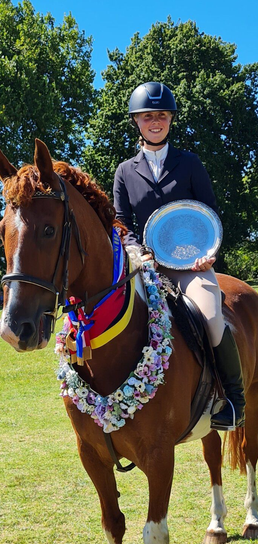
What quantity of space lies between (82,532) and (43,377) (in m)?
7.29

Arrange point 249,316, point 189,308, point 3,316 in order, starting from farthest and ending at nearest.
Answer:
point 249,316
point 189,308
point 3,316

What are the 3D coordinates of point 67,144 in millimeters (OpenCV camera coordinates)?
(-4735, -9765, 41029)

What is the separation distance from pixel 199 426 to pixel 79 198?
6.32 ft

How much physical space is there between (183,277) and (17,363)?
34.5 feet

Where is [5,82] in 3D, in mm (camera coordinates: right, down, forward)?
(-8205, -12559, 35700)

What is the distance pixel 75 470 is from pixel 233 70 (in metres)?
34.8

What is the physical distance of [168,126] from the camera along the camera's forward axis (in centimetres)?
413

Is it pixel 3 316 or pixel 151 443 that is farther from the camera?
pixel 151 443

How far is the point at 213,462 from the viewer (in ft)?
15.5

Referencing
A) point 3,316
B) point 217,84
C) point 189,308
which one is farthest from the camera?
point 217,84

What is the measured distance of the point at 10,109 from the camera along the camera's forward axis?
114ft

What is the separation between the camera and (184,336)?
3.57m

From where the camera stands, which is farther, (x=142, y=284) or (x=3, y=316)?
(x=142, y=284)

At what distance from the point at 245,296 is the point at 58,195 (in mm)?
2814

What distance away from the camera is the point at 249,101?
115ft

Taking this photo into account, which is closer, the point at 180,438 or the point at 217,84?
the point at 180,438

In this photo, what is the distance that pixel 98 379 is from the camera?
316 centimetres

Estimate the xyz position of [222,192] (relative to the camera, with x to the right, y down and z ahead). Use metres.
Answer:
(5.89, -4.96, 33.67)

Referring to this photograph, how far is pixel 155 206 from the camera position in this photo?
3.99 meters

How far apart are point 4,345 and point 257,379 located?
1244 centimetres

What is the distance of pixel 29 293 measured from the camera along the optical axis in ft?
8.27

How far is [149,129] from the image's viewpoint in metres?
4.03
